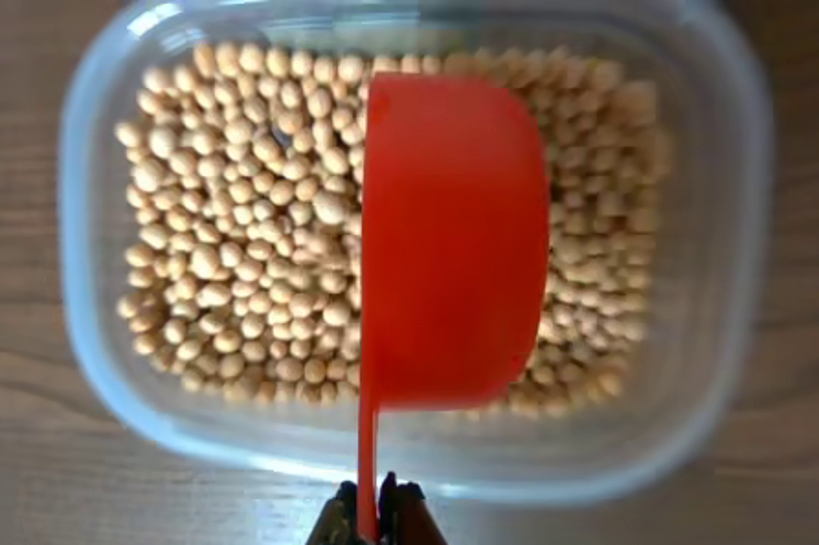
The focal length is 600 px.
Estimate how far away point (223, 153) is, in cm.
15.8
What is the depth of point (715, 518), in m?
0.20
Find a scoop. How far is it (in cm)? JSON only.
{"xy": [454, 184], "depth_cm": 9.4}
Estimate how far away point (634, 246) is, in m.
0.14
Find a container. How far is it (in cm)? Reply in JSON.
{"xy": [505, 459], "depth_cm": 14.6}
